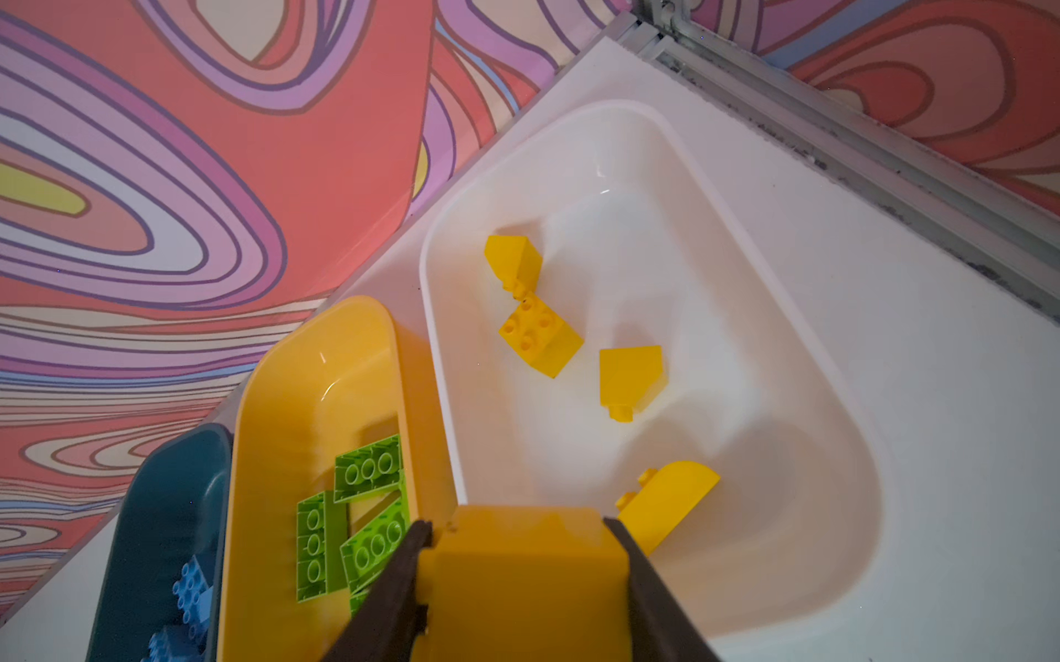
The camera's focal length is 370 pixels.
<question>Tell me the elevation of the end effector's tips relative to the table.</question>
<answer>About 13.5 cm</answer>
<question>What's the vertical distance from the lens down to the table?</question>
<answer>About 22.9 cm</answer>
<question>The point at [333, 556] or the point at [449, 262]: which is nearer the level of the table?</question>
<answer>The point at [333, 556]</answer>
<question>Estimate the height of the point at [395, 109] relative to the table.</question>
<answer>About 5.5 cm</answer>
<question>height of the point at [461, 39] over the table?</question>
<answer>About 5.5 cm</answer>
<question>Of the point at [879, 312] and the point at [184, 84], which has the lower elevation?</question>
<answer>The point at [879, 312]</answer>
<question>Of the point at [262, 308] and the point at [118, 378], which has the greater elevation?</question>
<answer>The point at [118, 378]</answer>
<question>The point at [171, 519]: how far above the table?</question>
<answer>About 2.4 cm</answer>
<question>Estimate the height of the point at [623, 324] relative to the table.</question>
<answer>About 0.0 cm</answer>
